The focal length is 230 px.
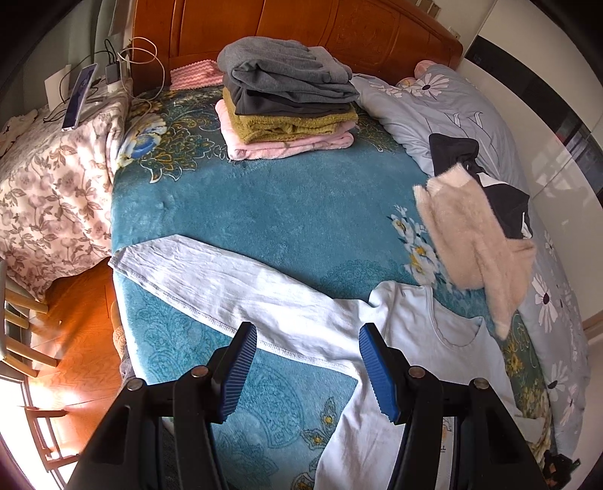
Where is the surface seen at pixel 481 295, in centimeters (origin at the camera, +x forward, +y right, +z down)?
(40.7, 39.7, 6.7)

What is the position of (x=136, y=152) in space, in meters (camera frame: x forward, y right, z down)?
(0.340, -0.346, -0.233)

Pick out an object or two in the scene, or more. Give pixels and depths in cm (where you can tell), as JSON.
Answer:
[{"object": "wooden headboard", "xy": [301, 29]}, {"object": "daisy-print duvet", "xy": [470, 112], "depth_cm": 61.8}, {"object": "phone", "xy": [80, 96]}]

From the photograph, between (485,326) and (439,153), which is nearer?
(485,326)

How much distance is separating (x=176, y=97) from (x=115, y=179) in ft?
1.17

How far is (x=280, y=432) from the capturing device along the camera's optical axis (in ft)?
0.70

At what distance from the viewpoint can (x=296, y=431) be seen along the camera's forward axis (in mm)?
217

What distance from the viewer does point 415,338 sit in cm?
31.0

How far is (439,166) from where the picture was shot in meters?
0.52

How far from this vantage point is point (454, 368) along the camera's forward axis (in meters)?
0.30

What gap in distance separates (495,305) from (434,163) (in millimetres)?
414

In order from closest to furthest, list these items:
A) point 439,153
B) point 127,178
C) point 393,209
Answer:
point 127,178 → point 393,209 → point 439,153

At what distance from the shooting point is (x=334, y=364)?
0.855ft

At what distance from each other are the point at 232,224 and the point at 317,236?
0.13 metres

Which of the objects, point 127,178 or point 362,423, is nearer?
point 362,423

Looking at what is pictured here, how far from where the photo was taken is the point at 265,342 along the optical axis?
0.26 meters

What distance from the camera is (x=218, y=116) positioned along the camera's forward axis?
46.3 cm

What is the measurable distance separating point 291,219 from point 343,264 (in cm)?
10.9
